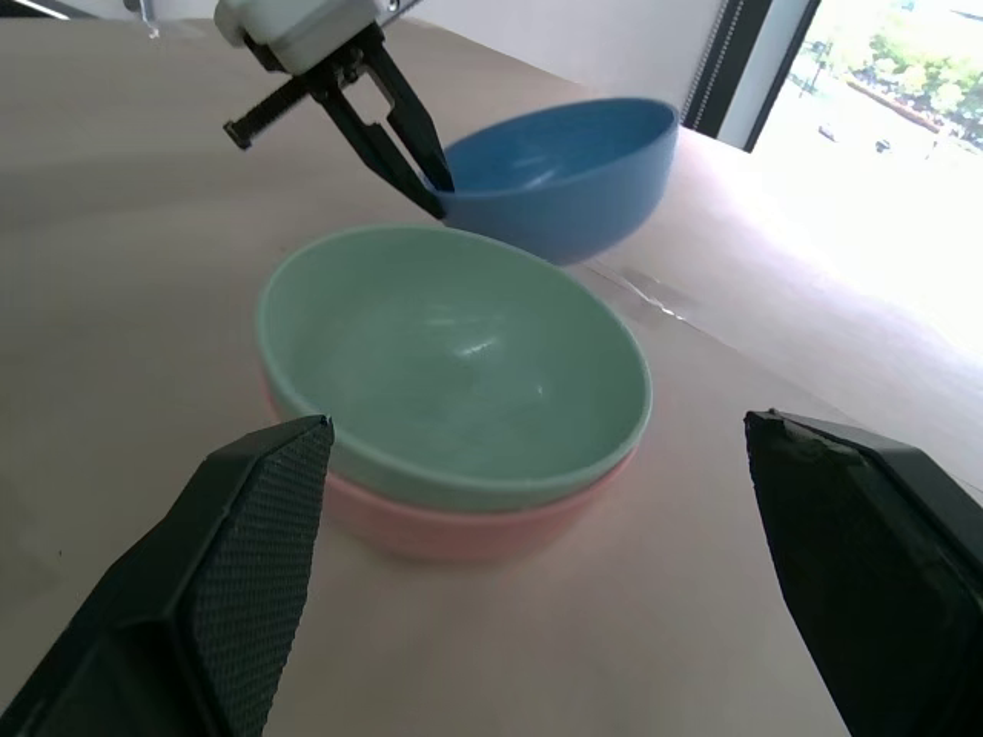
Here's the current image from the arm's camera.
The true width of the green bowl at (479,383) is 133 millimeters.
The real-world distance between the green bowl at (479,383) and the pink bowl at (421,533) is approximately 90 millimeters.
